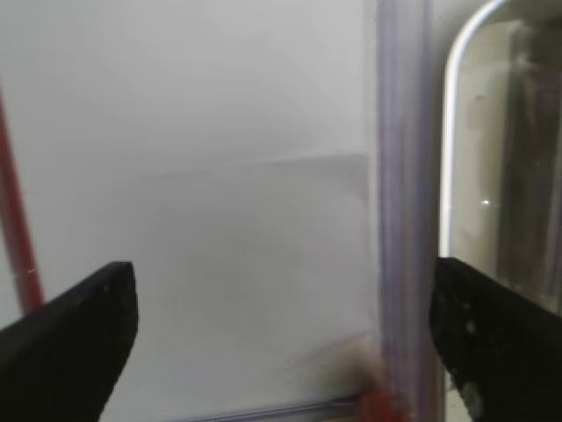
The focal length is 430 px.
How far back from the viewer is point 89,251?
0.20 meters

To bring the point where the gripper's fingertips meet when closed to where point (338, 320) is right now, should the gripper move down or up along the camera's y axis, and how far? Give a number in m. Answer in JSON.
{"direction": "down", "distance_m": 0.035}

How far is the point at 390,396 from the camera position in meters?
0.22

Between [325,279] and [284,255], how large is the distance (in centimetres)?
2.3

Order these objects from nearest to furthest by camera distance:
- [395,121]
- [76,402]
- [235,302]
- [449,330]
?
[76,402] < [449,330] < [395,121] < [235,302]

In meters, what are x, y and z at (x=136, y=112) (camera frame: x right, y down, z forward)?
(-0.061, -0.033, 0.182)

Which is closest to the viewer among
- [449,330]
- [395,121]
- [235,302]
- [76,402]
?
[76,402]

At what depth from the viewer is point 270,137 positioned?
0.19 meters

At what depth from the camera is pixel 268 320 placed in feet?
0.69

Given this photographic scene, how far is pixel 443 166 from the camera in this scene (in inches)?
7.58

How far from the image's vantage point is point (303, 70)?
0.589 feet

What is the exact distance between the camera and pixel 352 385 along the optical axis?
22.2 centimetres

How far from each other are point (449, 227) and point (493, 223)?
2.1cm

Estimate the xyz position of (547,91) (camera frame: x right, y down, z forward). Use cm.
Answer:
(11.2, -4.2, 18.4)

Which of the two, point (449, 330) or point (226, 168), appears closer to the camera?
point (449, 330)

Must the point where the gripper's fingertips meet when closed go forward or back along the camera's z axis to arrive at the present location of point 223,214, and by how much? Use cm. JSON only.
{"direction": "forward", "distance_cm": 7.4}

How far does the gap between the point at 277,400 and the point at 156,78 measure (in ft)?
0.55

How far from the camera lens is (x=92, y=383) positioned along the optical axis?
3.82 inches

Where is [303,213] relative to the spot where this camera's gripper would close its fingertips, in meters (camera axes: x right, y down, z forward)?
(0.009, -0.018, 0.075)

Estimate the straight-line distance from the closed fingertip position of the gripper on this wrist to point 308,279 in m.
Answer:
0.09

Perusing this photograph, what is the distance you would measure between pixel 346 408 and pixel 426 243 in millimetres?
97

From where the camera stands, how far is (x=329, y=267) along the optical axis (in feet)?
0.67

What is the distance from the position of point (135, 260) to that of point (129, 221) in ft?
0.06

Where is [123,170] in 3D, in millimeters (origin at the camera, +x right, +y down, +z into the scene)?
(-69, -9, 188)

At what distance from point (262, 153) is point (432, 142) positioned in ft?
0.24

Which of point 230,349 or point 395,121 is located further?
point 230,349
